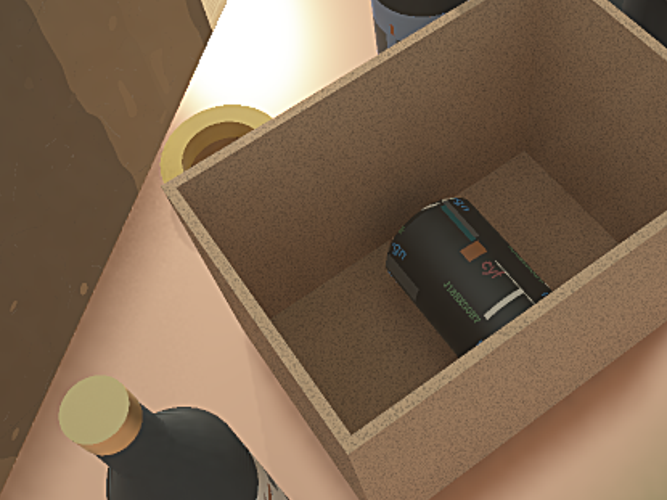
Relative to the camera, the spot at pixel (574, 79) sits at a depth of 61 cm.
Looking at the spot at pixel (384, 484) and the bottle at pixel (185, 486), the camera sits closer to the bottle at pixel (185, 486).
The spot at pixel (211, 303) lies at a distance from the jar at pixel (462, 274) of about 23 cm.
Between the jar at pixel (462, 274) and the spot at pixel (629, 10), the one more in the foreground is the jar at pixel (462, 274).
